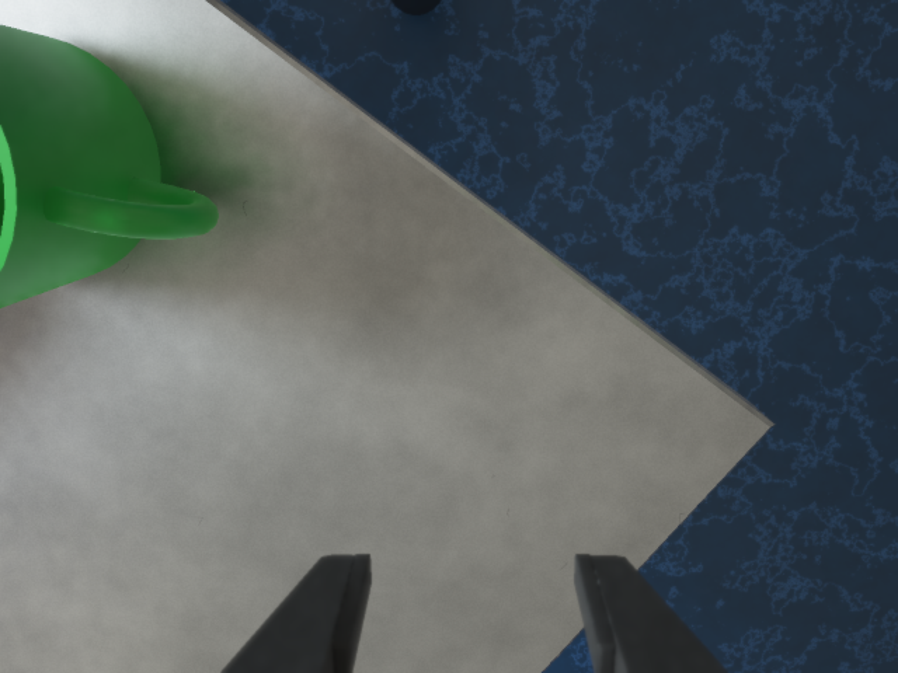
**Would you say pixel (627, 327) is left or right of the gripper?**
right

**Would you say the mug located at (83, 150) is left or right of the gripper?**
left

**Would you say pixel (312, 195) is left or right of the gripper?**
left

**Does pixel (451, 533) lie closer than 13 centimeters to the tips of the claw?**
no

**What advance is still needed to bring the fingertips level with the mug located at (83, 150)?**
12.4 centimeters

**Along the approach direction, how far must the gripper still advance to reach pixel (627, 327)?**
17.9 centimeters

